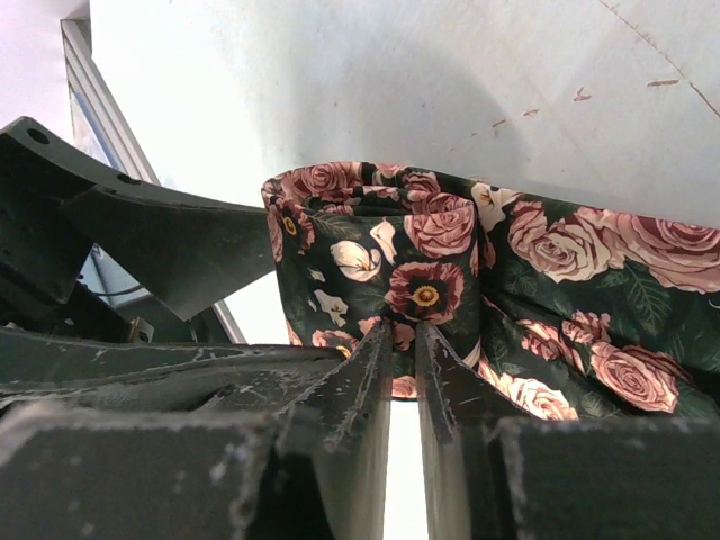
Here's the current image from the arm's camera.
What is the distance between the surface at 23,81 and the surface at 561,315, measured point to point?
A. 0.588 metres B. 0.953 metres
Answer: A
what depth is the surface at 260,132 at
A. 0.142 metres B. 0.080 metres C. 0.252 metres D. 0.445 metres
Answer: C
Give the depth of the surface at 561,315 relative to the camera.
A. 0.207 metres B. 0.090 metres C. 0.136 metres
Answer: C
